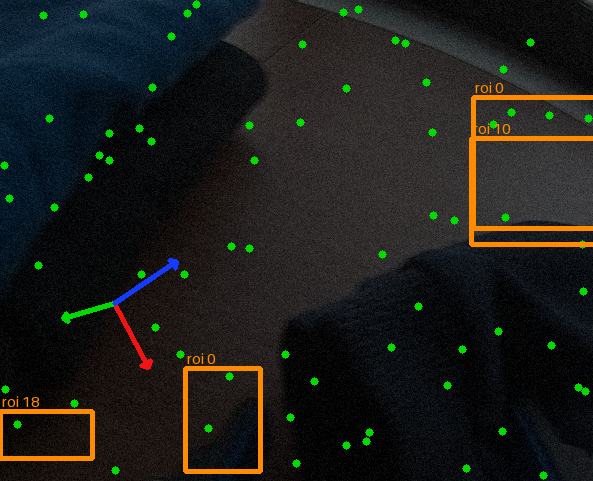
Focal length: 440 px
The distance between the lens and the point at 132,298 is 17 cm.
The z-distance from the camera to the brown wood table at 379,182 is 24 cm.
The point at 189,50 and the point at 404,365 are 13 cm apart.
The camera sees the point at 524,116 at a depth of 33 cm.
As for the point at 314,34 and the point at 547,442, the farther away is the point at 314,34.
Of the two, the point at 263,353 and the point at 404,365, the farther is the point at 263,353.
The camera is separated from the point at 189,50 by 15 cm.
